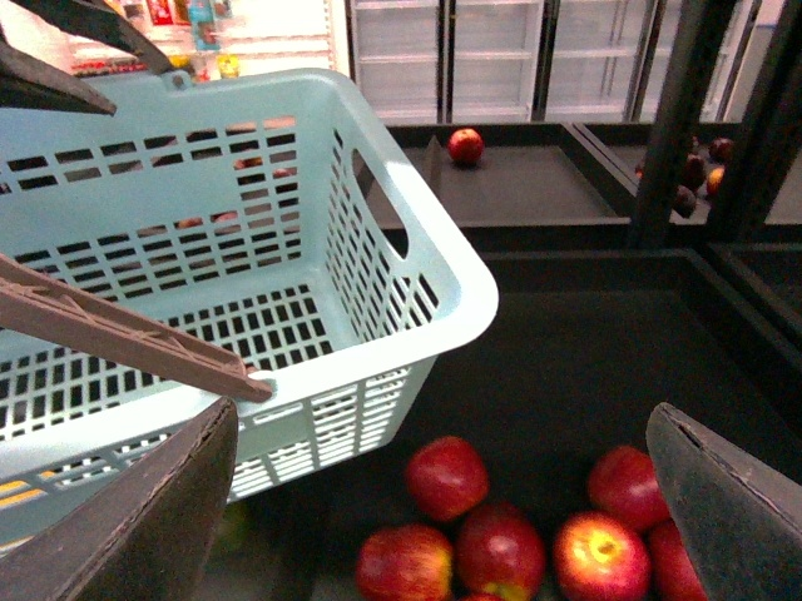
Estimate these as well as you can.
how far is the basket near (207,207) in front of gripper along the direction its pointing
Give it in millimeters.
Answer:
That'd be 334 mm.
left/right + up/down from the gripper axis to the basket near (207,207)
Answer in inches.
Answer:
Shift 6.9 in left and 2.7 in down.
